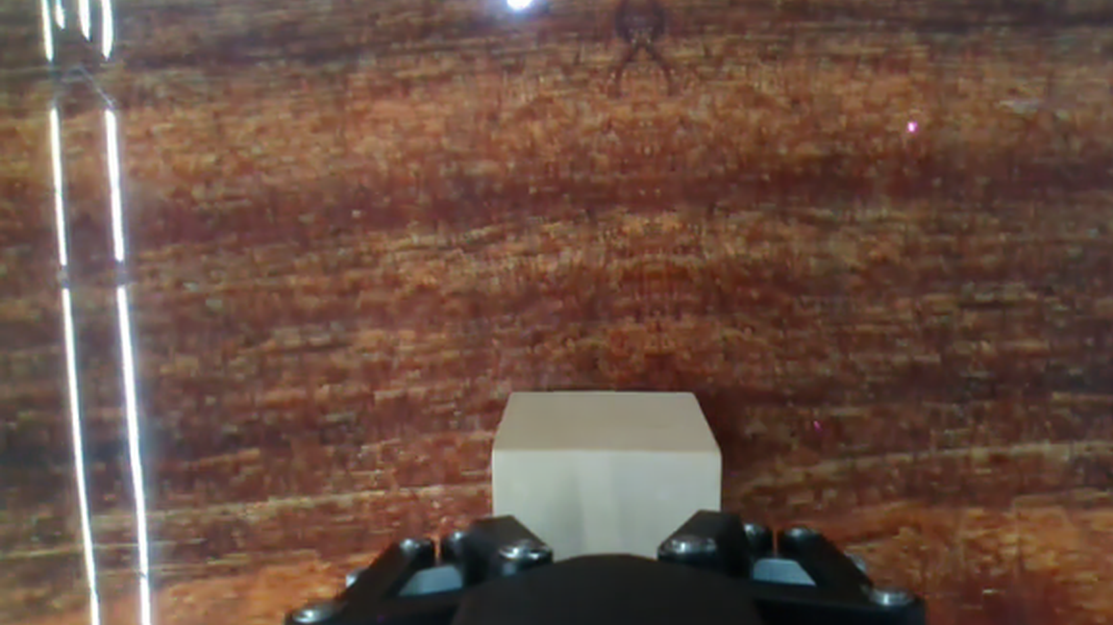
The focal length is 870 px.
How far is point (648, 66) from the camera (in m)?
0.28
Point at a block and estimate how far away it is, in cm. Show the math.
Location: (604, 454)
Opposite edges: (493, 475), (719, 475)
Size in pixels = 719 - 493 = 226 px
Real size: about 4.8 cm
Depth = focal length * real size / size in pixels = 870 * 4.8 / 226 = 18.5 cm
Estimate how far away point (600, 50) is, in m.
0.28
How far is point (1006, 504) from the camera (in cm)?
29.2
